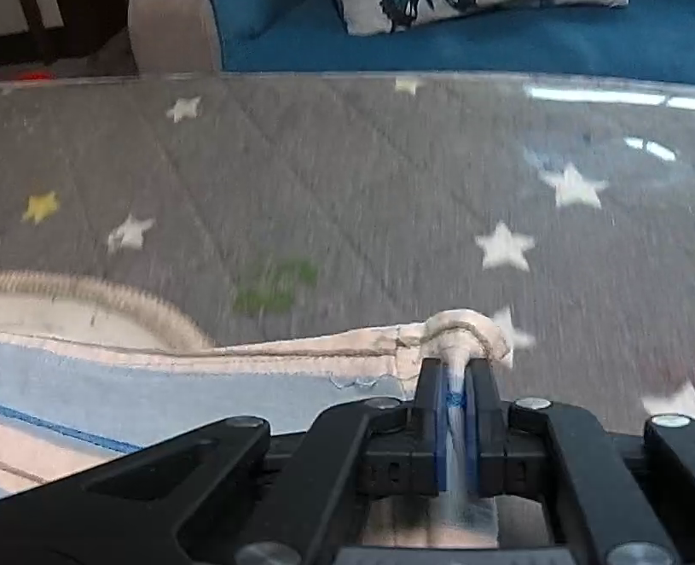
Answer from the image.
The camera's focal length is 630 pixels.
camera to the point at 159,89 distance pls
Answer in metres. 0.404 metres.
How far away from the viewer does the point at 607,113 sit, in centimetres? 30.9 centimetres.
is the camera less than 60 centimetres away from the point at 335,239 Yes.
